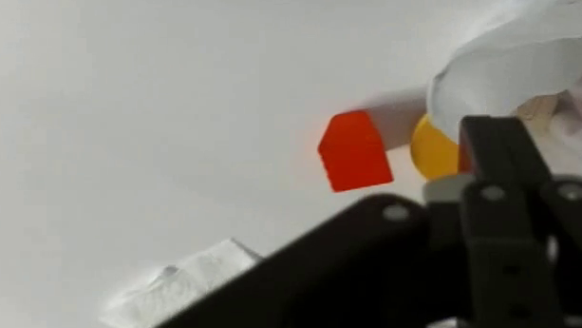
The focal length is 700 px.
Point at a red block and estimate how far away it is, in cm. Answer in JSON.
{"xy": [354, 164], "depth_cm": 44.2}
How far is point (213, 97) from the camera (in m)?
0.451
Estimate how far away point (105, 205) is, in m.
0.506
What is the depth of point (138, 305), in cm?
56.6
